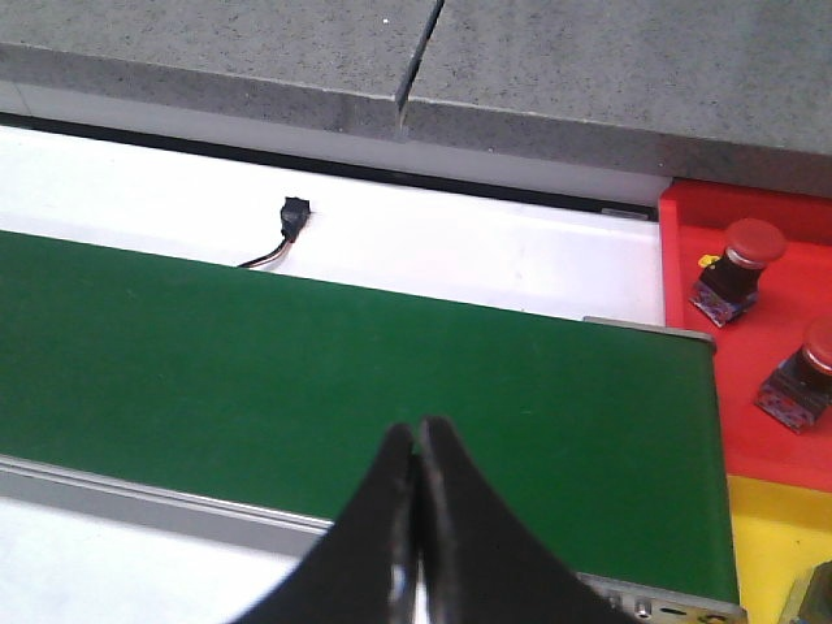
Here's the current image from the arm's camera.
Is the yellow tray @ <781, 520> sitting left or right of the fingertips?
right

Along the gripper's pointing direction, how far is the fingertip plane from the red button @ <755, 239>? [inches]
12.2 in

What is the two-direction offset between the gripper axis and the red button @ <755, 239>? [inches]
right 8.6 in and down 1.6 in

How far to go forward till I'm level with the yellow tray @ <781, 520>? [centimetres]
21.3 cm

